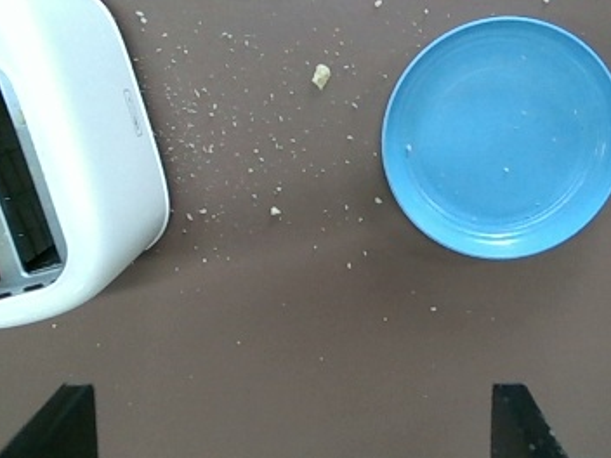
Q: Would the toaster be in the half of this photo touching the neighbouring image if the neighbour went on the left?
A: yes
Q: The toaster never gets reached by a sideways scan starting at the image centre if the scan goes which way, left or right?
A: right
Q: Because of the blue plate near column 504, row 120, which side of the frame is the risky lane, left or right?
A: right
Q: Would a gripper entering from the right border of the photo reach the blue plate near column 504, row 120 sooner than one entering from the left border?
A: yes
